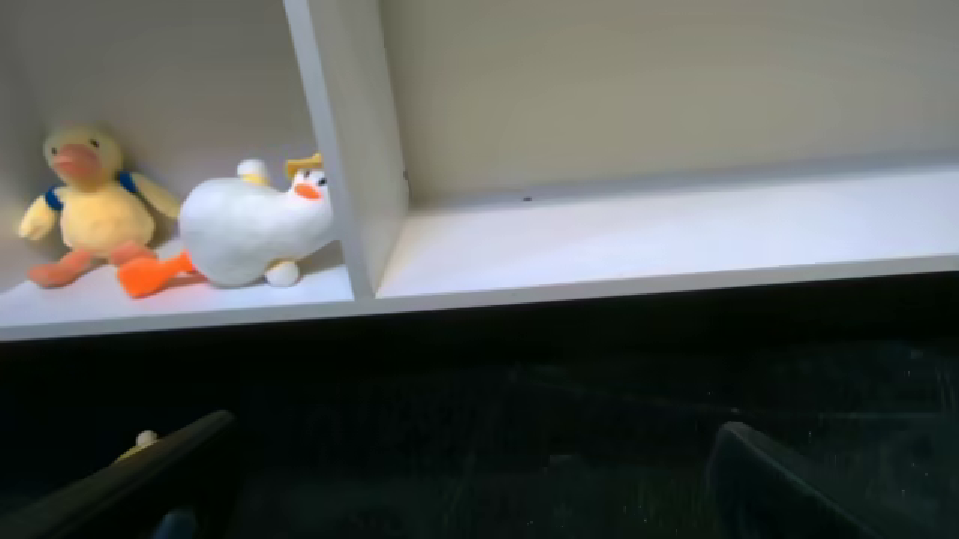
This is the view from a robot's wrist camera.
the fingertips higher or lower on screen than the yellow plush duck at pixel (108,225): Lower.
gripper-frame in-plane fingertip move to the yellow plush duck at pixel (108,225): Left by 31.0 cm, then down by 8.1 cm.
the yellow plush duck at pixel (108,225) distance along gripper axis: 29.4 cm.
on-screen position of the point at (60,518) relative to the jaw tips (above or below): Below.
